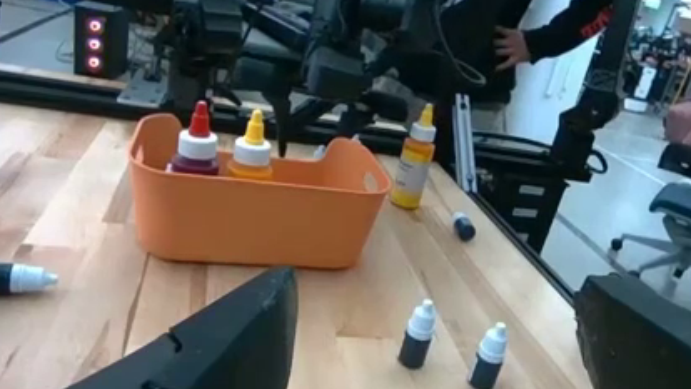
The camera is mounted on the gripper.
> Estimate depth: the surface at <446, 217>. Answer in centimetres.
61.1 cm.
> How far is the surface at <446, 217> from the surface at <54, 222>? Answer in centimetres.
38.3 cm.
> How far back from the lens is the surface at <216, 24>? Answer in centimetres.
61.3 cm.
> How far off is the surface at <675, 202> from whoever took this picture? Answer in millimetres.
2032 mm.
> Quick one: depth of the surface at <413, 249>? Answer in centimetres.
53.4 cm.
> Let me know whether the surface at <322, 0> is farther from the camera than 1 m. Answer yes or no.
No.
